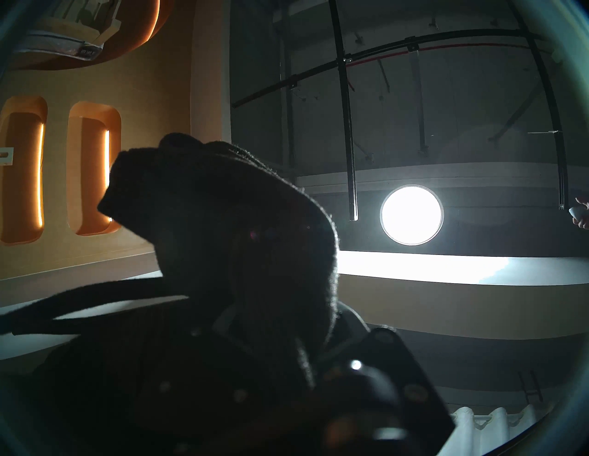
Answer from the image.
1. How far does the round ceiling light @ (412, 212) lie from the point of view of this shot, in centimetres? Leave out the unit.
156.2
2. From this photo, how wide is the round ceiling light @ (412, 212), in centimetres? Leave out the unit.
43.4
